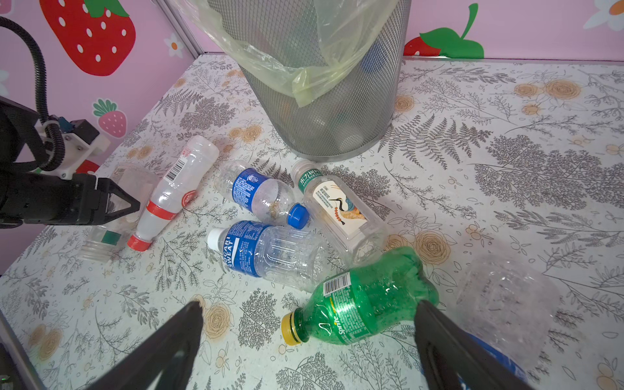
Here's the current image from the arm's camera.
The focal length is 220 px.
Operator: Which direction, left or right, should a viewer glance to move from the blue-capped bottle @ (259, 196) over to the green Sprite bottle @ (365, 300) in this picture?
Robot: right
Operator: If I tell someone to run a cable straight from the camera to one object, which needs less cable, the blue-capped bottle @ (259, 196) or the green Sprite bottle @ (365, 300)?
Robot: the green Sprite bottle
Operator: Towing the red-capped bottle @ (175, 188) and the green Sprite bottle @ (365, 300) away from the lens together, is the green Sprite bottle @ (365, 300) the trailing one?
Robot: yes
